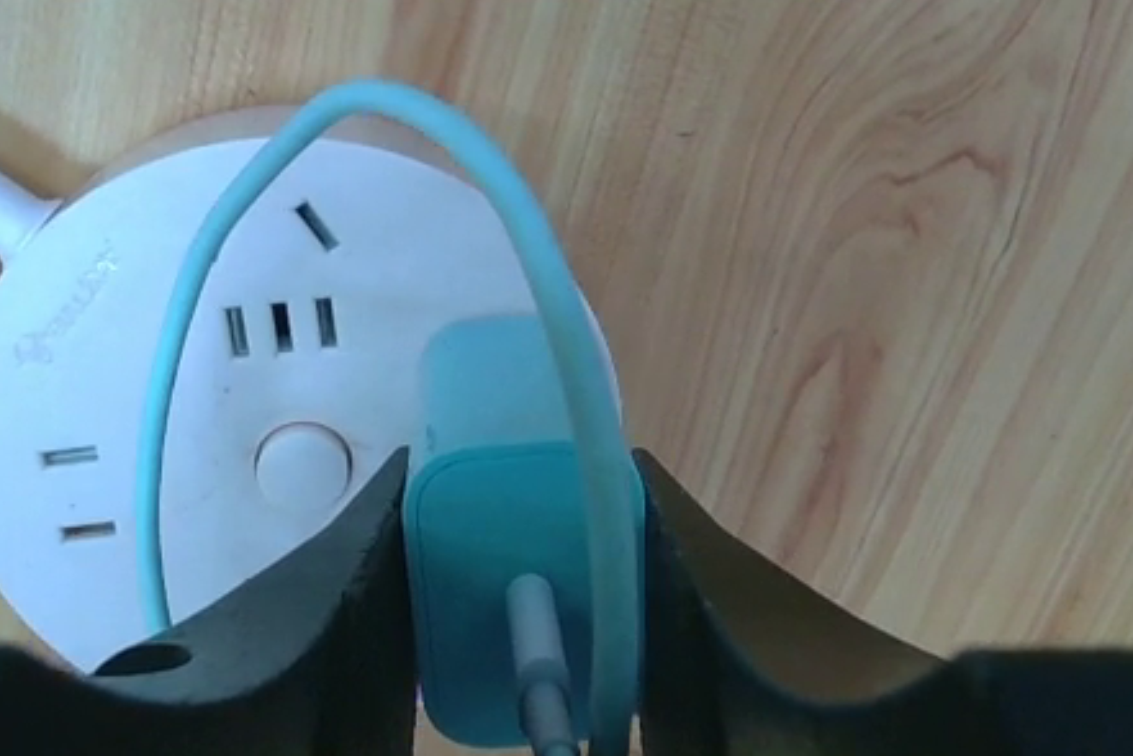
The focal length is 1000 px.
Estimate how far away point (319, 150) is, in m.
0.138
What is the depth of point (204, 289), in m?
0.139
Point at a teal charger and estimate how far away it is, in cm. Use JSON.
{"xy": [491, 500], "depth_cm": 11.0}
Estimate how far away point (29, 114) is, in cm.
15.3
